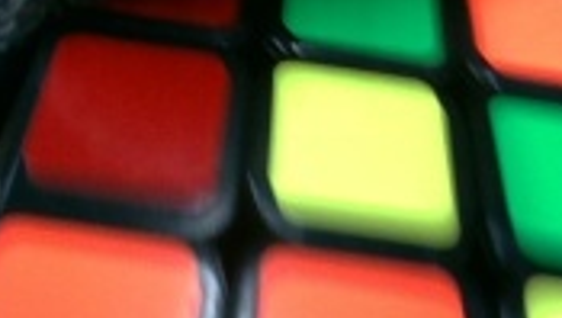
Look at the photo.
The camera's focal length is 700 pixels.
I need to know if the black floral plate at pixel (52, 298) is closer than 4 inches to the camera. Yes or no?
No black floral plate in view
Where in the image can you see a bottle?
Not in view
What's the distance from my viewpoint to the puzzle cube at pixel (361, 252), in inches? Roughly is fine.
3 inches
